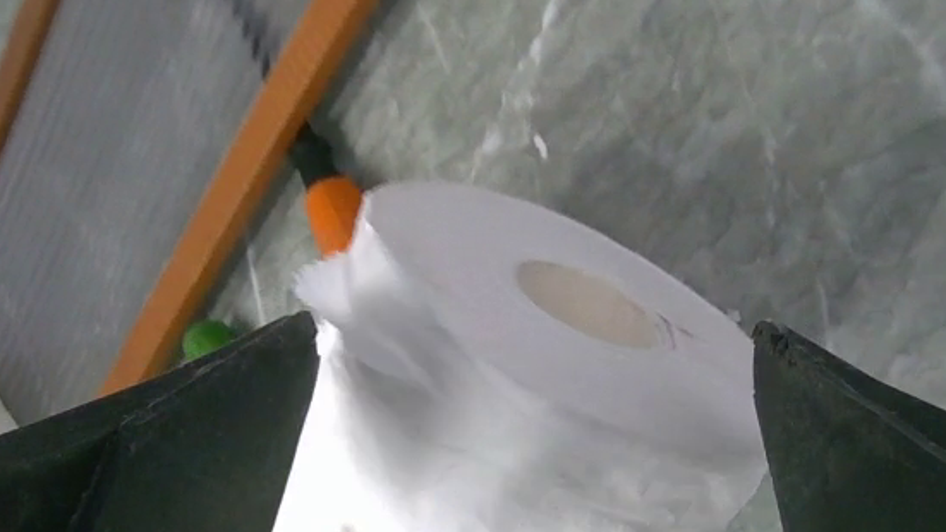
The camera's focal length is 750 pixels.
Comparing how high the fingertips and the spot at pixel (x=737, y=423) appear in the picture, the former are higher.
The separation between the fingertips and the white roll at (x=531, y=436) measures 2 centimetres.
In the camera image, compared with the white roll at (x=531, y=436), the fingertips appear higher.
